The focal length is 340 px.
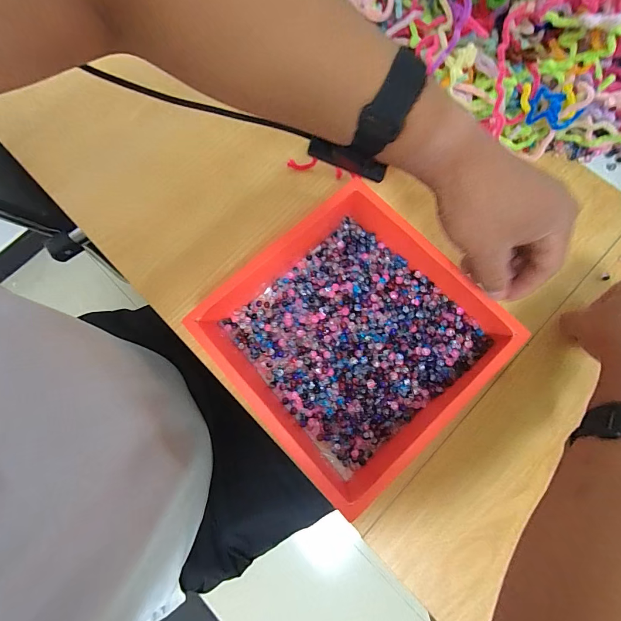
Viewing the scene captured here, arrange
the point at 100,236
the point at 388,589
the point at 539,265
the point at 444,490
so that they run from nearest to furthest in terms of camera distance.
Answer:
the point at 539,265 < the point at 444,490 < the point at 100,236 < the point at 388,589

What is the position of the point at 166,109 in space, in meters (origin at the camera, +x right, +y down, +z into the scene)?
(-0.184, -0.257, 0.432)

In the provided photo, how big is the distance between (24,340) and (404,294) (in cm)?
32.6

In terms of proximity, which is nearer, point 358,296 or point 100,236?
point 358,296

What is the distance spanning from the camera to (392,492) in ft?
1.113

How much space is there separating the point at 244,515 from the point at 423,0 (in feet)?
2.322

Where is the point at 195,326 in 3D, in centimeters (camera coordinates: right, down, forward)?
(-11.0, 1.6, 32.5)

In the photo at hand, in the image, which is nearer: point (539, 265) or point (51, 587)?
point (51, 587)

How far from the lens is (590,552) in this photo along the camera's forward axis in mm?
171

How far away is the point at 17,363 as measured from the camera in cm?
22.6

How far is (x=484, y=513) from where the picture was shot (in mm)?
332

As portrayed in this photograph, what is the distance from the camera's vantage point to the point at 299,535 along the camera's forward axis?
1.125 m

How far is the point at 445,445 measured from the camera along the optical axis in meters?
0.347

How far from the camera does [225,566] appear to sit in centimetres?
41.3

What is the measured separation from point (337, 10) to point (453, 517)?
41.6cm

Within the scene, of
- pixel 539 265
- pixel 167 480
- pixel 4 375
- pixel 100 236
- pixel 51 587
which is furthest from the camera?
pixel 100 236

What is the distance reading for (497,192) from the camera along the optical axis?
230mm

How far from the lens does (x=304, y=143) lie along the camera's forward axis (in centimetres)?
42.9

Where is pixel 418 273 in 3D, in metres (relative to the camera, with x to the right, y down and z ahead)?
(0.118, -0.040, 0.371)

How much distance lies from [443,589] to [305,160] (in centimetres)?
48.1

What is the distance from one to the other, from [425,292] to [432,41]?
0.303 metres

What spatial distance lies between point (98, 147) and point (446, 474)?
1.862 ft

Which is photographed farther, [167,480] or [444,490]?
[444,490]
